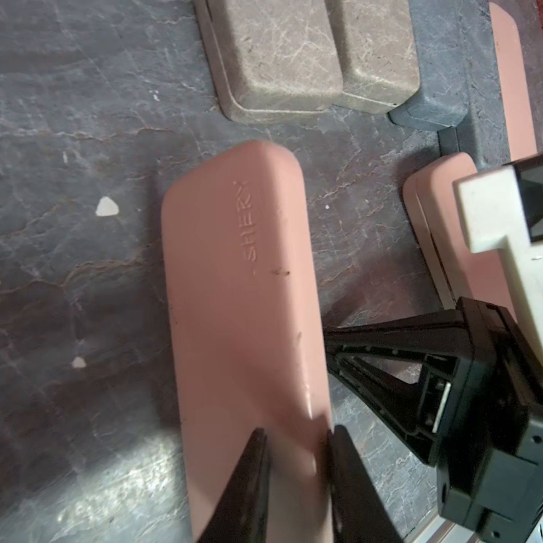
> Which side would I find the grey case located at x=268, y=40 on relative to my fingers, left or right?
left
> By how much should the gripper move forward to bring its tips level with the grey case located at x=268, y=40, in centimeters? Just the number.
12.0
